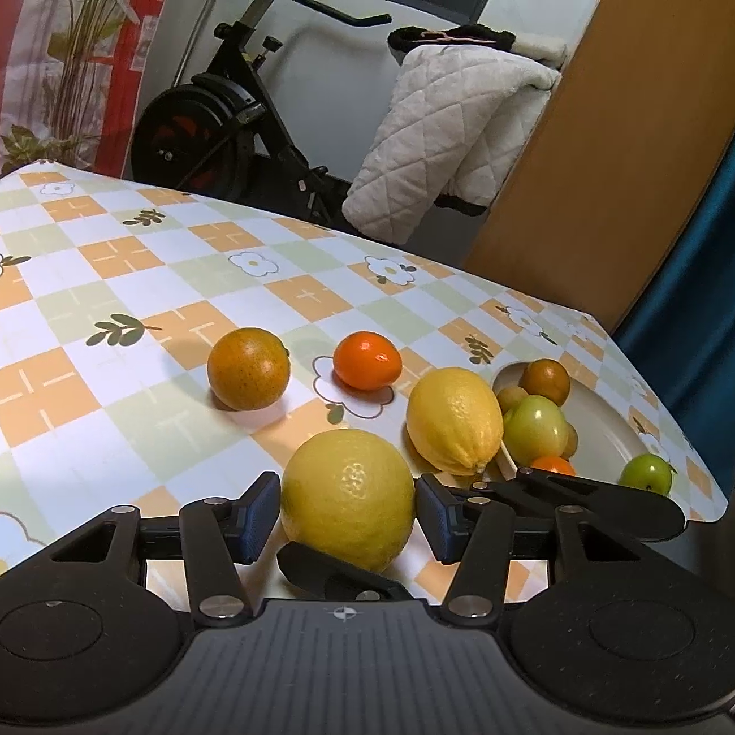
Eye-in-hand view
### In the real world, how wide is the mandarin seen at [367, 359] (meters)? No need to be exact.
About 0.04 m.

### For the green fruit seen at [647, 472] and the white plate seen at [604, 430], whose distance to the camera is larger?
That's the white plate.

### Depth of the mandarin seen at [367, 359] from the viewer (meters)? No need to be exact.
Around 0.26 m.

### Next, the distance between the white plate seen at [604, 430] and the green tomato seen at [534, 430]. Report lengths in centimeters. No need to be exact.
My estimate is 15 cm.

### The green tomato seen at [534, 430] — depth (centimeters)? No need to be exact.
Around 25 cm.

